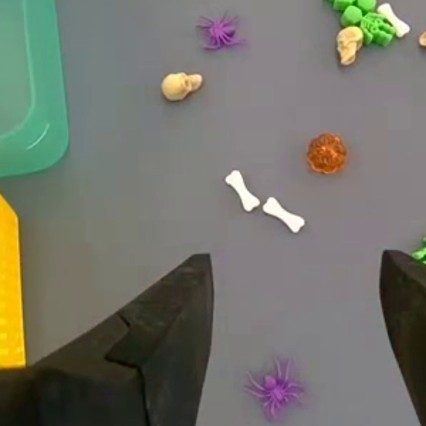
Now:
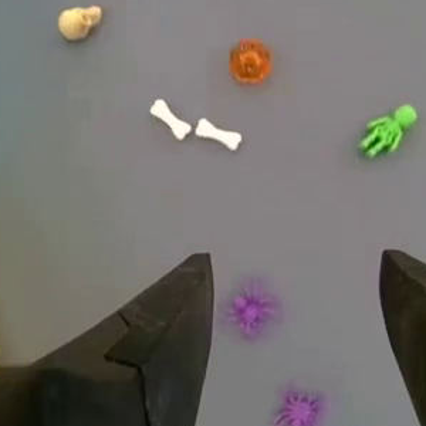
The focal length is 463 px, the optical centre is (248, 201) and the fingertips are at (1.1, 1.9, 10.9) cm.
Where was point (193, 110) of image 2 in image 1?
[265, 187]
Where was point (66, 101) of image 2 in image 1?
[151, 153]
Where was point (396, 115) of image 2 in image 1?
out of view
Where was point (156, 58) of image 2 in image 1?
[241, 133]
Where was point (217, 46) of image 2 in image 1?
[300, 133]
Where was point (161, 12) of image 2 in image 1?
[255, 92]
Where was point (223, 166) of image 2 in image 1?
[282, 245]
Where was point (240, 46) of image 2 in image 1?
[321, 138]
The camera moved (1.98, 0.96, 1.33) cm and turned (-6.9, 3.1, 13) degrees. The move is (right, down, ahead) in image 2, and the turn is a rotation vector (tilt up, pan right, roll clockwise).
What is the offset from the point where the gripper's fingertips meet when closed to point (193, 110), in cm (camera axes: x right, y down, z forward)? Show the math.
In image 1: (265, 187)
Lens distortion: small
With the camera's turn undone = (265, 187) rotated by (6.9, -3.1, -13) degrees = (230, 131)
Disparity in x = 230 - 193 = 37 px
Pixels from centre = 230 - 248 = -18 px
Depth = (focal length · move right - pixels from centre · move ahead) / disparity = (463 · 1.98 - (-18) · 1.33) / 37 = (916.74 - (-23.94)) / 37 = 940.68 / 37 = 25.4 cm
Right of the camera = (x - centre x) · depth / focal length = (193 - 248) · 25.4 / 463 = -3.0 cm
Down from the camera = (y - centre y) · depth / focal length = (110 - 201) · 25.4 / 463 = -5.0 cm
Offset = (right, down, depth) - fingertips = (-3.0, -5.0, 25.4) - (1.1, 1.9, 10.9) = (-4.1, -6.9, 14.5) cm
If I closed now, would that point be between the fingertips? no
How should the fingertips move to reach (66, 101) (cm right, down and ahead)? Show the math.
In image 1: (151, 153)
Lens distortion: small
With the camera's turn undone = (151, 153) rotated by (6.9, -3.1, -13) degrees = (108, 122)
Disparity in x = 108 - 66 = 42 px
Pixels from centre = 108 - 248 = -140 px
Depth = (focal length · move right - pixels from centre · move ahead) / disparity = (463 · 1.98 - (-140) · 1.33) / 42 = (916.74 - (-186.2)) / 42 = 1102.94 / 42 = 26.3 cm
Right of the camera = (x - centre x) · depth / focal length = (66 - 248) · 26.3 / 463 = -10.3 cm
Down from the camera = (y - centre y) · depth / focal length = (101 - 201) · 26.3 / 463 = -5.7 cm
Offset = (right, down, depth) - fingertips = (-10.3, -5.7, 26.3) - (1.1, 1.9, 10.9) = (-11.4, -7.6, 15.4) cm
If I closed now, would that point be between the fingertips? no
